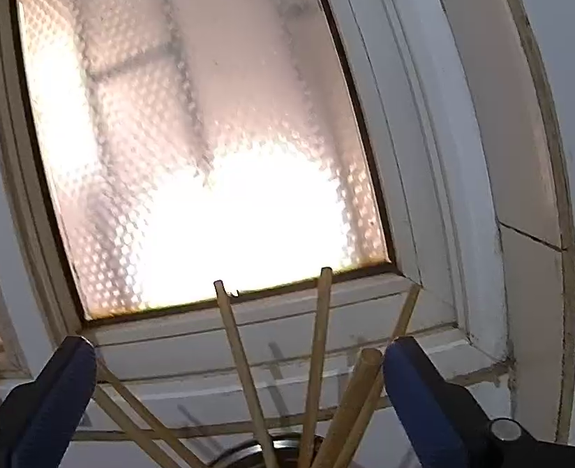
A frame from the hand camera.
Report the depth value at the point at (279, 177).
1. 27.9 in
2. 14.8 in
2
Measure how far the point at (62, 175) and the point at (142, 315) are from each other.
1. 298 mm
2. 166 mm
2
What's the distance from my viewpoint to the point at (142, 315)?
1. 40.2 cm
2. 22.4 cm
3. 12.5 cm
1
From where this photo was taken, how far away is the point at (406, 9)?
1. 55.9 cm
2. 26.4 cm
2
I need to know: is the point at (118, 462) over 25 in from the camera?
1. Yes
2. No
2
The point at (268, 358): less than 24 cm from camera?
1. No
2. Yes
1
